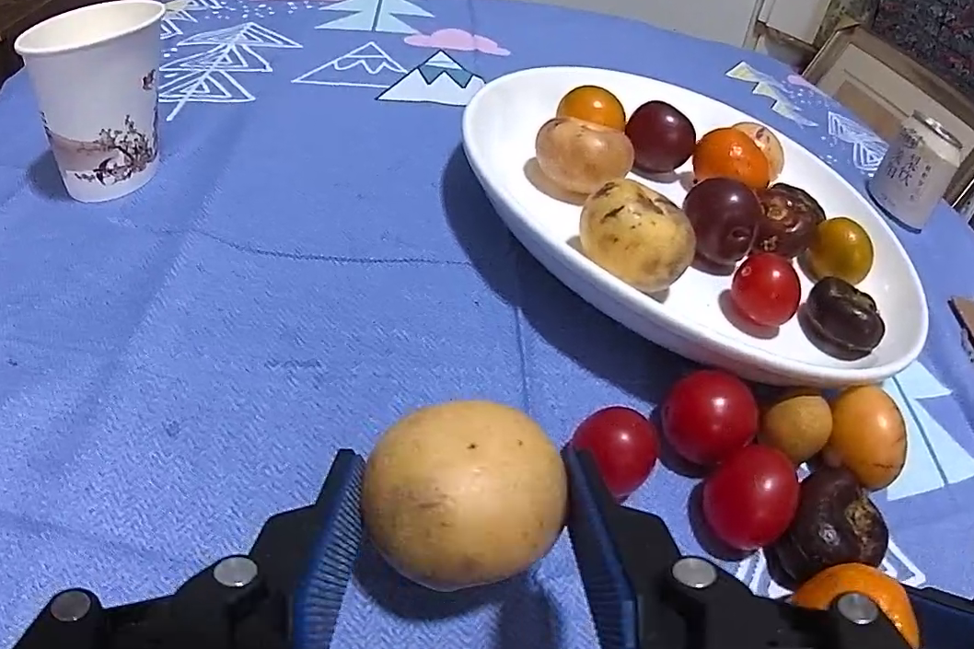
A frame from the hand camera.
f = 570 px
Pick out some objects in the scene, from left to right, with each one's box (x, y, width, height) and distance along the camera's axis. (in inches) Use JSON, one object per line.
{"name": "white oval plate", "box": [463, 66, 466, 322], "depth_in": 10.7}
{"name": "orange tomato", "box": [556, 86, 70, 45], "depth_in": 10.9}
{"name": "red tomato", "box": [570, 406, 88, 94], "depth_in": 6.0}
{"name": "red tomato", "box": [661, 369, 98, 98], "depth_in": 6.5}
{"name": "orange tomato", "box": [692, 127, 79, 64], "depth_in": 10.5}
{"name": "red tomato", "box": [702, 445, 98, 105], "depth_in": 5.6}
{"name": "red tomato", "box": [731, 251, 69, 76], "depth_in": 8.0}
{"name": "white can", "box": [869, 112, 93, 118], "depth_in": 13.1}

